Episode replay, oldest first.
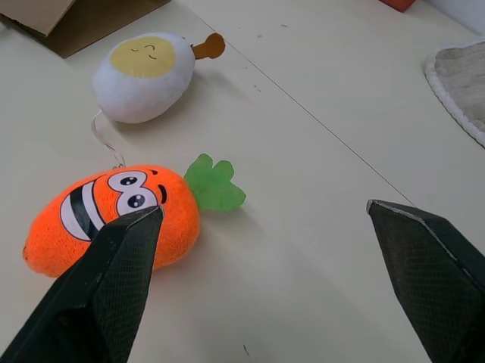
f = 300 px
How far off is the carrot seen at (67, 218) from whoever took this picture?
Approximately 16 centimeters.
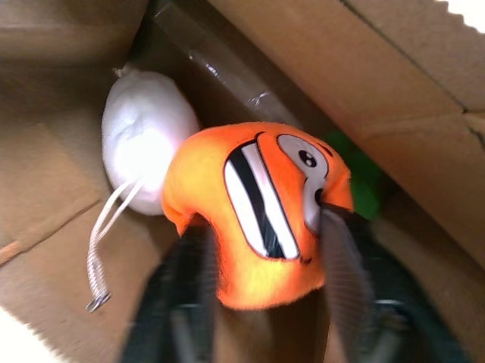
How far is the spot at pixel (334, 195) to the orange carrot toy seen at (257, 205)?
Approximately 3 centimeters.
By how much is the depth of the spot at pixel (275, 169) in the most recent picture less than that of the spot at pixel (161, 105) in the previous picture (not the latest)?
15 centimeters.
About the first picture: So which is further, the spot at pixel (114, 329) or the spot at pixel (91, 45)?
The spot at pixel (91, 45).
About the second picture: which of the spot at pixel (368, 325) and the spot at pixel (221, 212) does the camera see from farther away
The spot at pixel (221, 212).
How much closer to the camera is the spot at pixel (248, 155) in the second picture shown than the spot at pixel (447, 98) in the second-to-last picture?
27 centimeters.
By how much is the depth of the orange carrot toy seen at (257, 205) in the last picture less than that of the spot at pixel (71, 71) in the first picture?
20 centimeters.
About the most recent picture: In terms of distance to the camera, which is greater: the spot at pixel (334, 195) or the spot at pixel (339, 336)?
The spot at pixel (334, 195).
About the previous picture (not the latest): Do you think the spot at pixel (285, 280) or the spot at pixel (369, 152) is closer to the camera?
The spot at pixel (285, 280).
